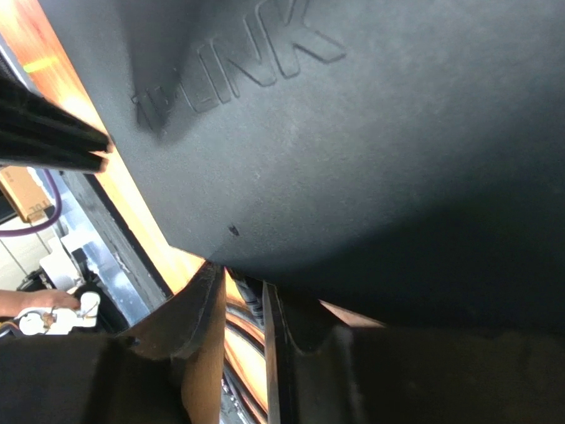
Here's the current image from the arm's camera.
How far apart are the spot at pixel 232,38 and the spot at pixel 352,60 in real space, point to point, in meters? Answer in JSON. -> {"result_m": 0.025}
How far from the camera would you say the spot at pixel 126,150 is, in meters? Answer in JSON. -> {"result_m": 0.133}
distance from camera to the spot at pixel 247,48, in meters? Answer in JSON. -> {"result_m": 0.074}
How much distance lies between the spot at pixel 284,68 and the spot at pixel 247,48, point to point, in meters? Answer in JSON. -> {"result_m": 0.008}
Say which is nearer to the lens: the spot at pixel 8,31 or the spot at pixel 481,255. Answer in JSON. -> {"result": "spot at pixel 481,255"}
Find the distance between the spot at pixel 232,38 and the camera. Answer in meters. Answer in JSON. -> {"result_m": 0.075}
